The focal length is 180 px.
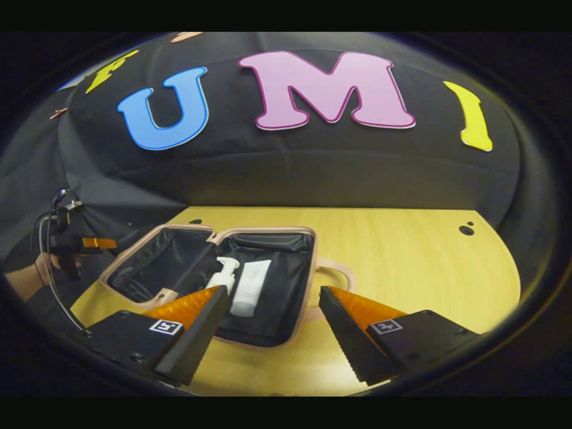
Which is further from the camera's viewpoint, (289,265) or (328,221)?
(328,221)

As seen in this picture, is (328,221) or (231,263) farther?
(328,221)

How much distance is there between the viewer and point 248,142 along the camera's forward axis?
0.398 metres

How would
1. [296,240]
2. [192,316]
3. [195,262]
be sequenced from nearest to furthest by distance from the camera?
[192,316], [195,262], [296,240]

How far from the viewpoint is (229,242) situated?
1.283 feet

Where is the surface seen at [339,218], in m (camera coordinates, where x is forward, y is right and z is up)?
(0.493, 0.150, -0.010)

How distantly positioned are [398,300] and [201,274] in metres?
0.373

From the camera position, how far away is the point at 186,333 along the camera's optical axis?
5.8cm

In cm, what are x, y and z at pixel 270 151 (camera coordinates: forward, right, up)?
(41.3, -3.5, 17.6)

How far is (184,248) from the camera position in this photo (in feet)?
1.161

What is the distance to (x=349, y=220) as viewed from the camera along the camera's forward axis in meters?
0.476

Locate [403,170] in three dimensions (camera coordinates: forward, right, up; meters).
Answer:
(0.378, 0.311, 0.138)

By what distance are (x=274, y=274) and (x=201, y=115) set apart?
17.79 inches

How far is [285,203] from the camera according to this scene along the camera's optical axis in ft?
1.824

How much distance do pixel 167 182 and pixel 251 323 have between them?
593mm

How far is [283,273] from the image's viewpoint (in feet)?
1.073

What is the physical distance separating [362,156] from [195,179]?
0.496 meters

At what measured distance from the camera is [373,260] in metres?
0.338

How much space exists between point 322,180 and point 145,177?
64.3cm

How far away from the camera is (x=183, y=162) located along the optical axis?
0.462m

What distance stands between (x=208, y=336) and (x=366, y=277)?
30.7 cm

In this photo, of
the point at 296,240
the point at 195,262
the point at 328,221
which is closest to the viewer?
the point at 195,262

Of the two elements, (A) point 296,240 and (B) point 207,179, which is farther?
(B) point 207,179
